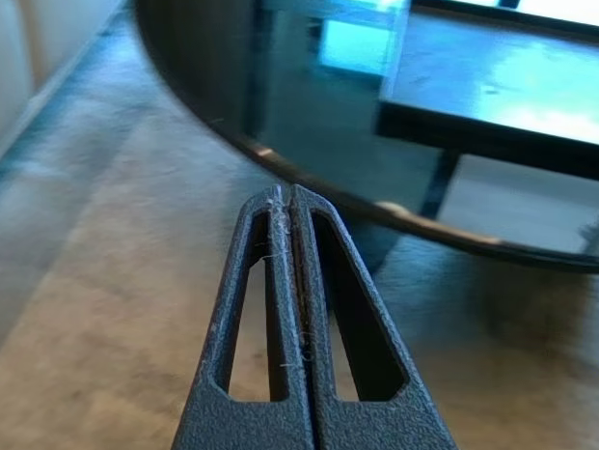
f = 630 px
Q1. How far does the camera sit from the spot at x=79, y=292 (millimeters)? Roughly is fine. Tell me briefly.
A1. 980 mm, roughly.

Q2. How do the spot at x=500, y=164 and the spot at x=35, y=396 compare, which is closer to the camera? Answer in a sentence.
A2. Pretty sure it's the spot at x=500, y=164.

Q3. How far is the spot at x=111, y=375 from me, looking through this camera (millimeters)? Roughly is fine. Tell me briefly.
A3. Around 883 mm.

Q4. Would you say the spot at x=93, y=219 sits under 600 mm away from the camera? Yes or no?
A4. no

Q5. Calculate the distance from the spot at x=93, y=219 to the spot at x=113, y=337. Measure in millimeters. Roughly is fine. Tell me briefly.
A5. Best guess: 257 mm.

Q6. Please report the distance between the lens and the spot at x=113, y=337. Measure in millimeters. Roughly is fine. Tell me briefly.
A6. 929 mm.

